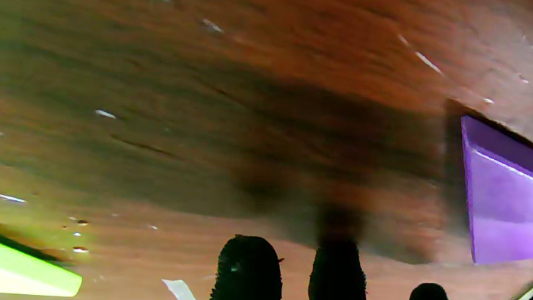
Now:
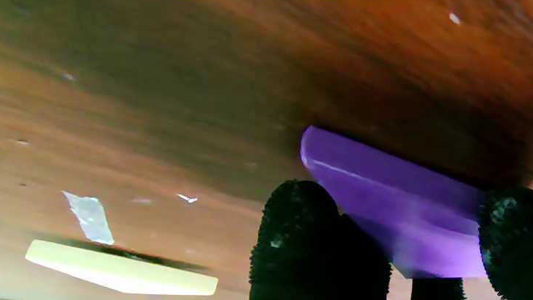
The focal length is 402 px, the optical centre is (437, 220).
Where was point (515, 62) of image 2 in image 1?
[357, 186]
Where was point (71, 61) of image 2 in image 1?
[154, 221]
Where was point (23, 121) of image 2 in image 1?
[136, 249]
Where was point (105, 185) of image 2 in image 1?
[185, 272]
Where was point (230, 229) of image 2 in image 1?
hidden
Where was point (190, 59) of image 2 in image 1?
[208, 212]
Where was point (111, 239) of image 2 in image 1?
out of view
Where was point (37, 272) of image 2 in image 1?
out of view
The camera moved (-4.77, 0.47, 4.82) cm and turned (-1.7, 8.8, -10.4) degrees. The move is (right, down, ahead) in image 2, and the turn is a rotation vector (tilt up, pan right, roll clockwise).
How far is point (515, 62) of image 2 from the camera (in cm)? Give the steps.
In image 1: (357, 186)
Lens distortion: small
Without the rotation = (357, 186) rotated by (1.7, -8.8, 10.4) degrees = (299, 152)
Shift in x = 299 - 515 = -216 px
Pixels from centre = 299 - 437 = -138 px
Depth = (focal length * move right - pixels from centre * move ahead) / shift = (402 * (-4.77) - (-138) * 4.82) / (-216) = (-1917.54 - (-665.16)) / (-216) = -1252.38 / (-216) = 5.8 cm
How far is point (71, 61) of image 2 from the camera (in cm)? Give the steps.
In image 1: (154, 221)
Lens distortion: too large to triangulate
Estimated depth ≈ 6.4 cm
